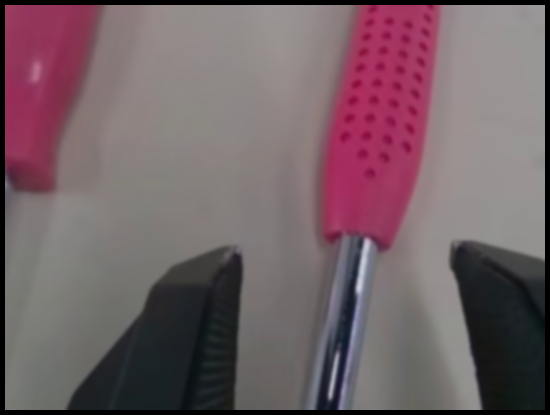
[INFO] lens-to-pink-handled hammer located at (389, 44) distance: 14 centimetres
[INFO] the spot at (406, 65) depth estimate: 13 centimetres
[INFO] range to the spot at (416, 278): 12 centimetres
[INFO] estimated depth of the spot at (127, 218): 13 centimetres
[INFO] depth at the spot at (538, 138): 14 centimetres
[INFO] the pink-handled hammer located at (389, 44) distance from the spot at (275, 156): 4 centimetres
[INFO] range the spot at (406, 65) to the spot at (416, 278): 5 centimetres
